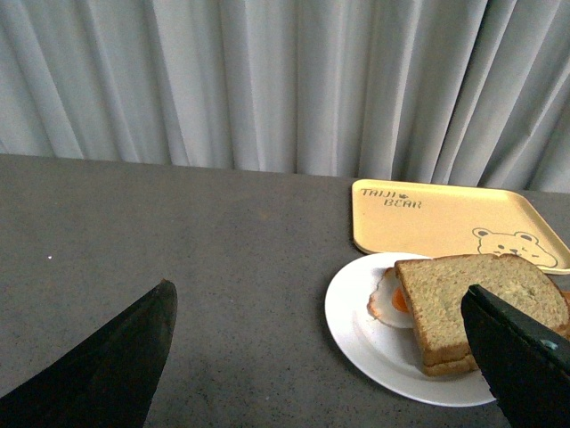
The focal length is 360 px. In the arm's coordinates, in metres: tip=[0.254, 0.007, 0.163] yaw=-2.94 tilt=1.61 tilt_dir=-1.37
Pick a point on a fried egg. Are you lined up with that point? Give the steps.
Fried egg: at (389, 300)
Where the gripper would land if it went straight down: below the image
Error right in the image ~ 0.115 m
Error up in the image ~ 0.230 m
Image right, in the arm's axes = (cos(yaw), sin(yaw)) = (cos(-2.94), sin(-2.94)) = (-0.980, -0.200)
Image up, in the arm's axes = (-sin(yaw), cos(yaw)) = (0.200, -0.980)
Move = error right * image right + error up * image up = 0.115 * (-0.980, -0.200) + 0.230 * (0.200, -0.980) = (-0.067, -0.248) m
Target = tip + move = (0.254, 0.007) + (-0.067, -0.248) = (0.187, -0.241) m
Distance to move = sqrt((-0.067)**2 + (-0.248)**2) = 0.257 m
Lined up (within 0.02 m)? 0.257 >= 0.02, so no
